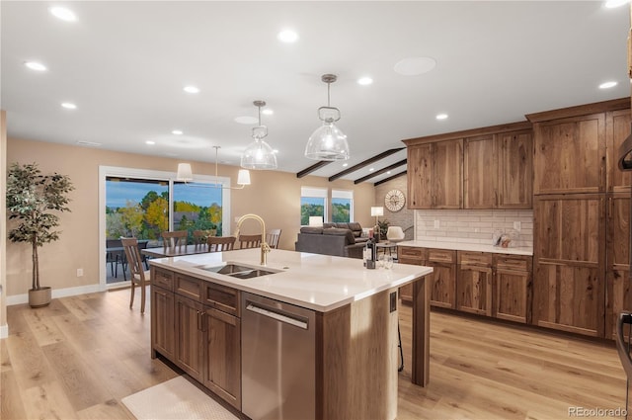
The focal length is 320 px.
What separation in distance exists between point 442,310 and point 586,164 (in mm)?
2328

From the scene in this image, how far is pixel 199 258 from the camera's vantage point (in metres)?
3.01

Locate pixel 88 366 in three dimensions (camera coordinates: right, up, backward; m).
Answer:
(-1.96, -1.35, -2.78)

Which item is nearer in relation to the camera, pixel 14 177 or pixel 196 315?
pixel 196 315

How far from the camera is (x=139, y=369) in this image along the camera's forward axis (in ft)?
8.99

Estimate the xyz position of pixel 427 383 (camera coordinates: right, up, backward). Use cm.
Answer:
(85, -133, -248)

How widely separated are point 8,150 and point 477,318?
21.9 feet

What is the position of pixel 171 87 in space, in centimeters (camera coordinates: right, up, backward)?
(-129, 109, -287)

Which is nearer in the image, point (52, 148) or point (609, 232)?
point (609, 232)

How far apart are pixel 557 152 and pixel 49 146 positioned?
6742mm

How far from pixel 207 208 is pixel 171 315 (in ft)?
14.7

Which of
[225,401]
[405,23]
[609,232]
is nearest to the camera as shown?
[405,23]

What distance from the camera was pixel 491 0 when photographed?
1672mm

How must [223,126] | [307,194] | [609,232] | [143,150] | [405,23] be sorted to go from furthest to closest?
[307,194] → [143,150] → [223,126] → [609,232] → [405,23]

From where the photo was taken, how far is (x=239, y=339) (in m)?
1.99

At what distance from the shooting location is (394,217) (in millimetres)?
11359

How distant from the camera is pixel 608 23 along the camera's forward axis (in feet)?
6.11

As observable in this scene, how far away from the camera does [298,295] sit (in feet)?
5.57

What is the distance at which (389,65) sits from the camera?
2.44m

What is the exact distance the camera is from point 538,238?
357cm

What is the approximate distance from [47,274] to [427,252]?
219 inches

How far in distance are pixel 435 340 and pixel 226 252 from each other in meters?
2.36

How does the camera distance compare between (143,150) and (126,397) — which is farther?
(143,150)
